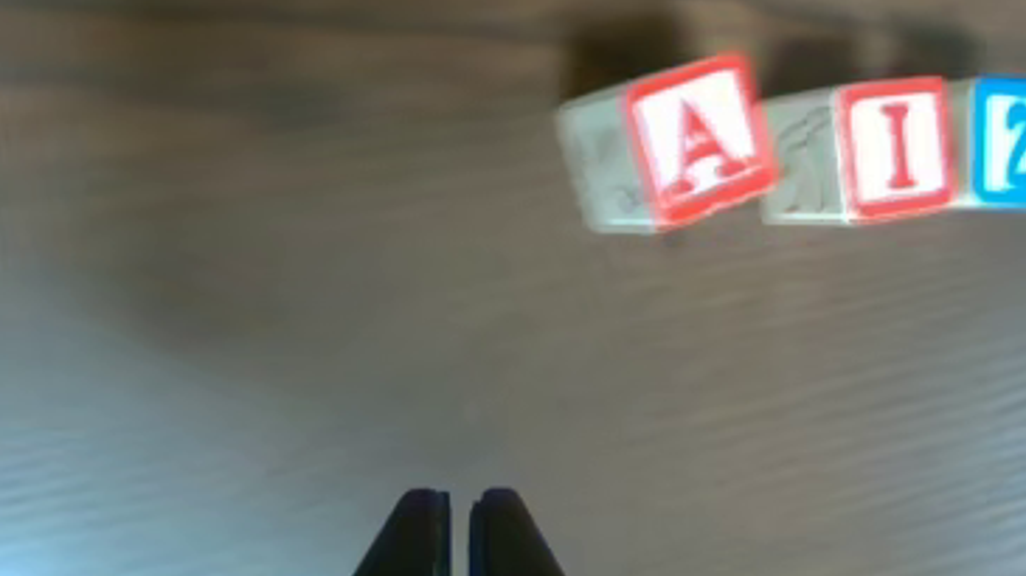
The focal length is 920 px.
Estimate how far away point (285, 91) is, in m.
0.19
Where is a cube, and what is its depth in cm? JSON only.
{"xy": [667, 144], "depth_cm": 18.3}
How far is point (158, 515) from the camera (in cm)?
18.3
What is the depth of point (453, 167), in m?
0.20
